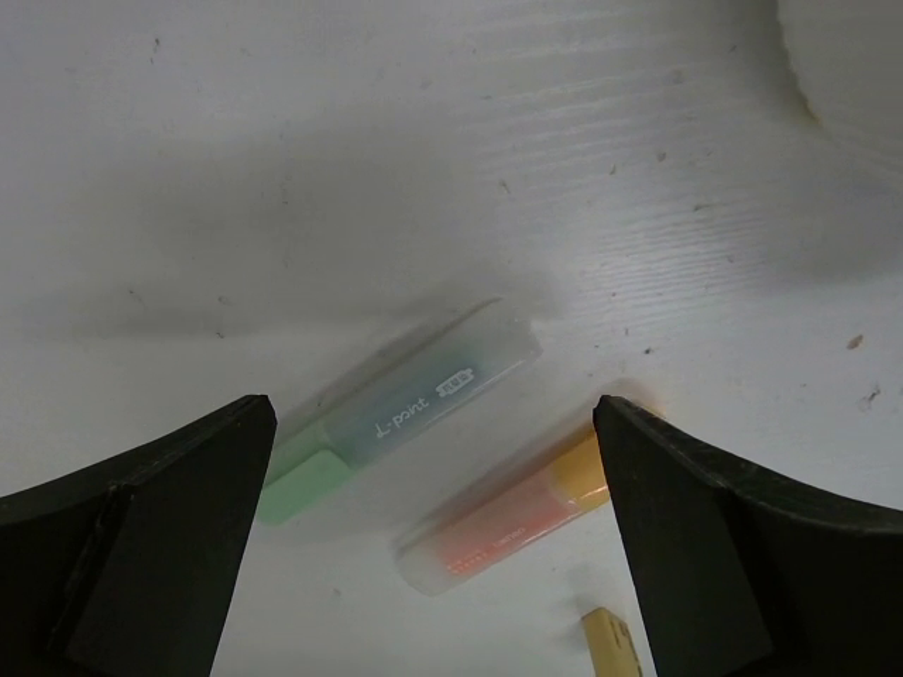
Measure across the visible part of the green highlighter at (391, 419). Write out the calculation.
True size: about 2.2 cm
Opposite edges: (368, 383), (406, 441)
Size in pixels = sqrt((406 - 368)^2 + (441 - 383)^2) = 69 px
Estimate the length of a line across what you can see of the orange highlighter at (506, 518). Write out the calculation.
True size: about 2.0 cm
Opposite edges: (494, 498), (524, 546)
Size in pixels = sqrt((524 - 494)^2 + (546 - 498)^2) = 57 px
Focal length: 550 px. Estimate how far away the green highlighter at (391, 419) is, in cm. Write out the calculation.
Depth = focal length * true size / size in pixels = 550 * 2.2 / 69 = 17.5 cm
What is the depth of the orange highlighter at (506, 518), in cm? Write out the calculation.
Depth = focal length * true size / size in pixels = 550 * 2.0 / 57 = 19.3 cm
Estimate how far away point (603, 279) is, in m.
0.167
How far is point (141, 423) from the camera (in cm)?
18.6
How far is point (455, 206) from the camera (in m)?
0.154
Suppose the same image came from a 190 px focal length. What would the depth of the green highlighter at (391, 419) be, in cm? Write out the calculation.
Depth = focal length * true size / size in pixels = 190 * 2.2 / 69 = 6.1 cm
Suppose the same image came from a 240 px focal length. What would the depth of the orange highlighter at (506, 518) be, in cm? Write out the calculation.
Depth = focal length * true size / size in pixels = 240 * 2.0 / 57 = 8.4 cm
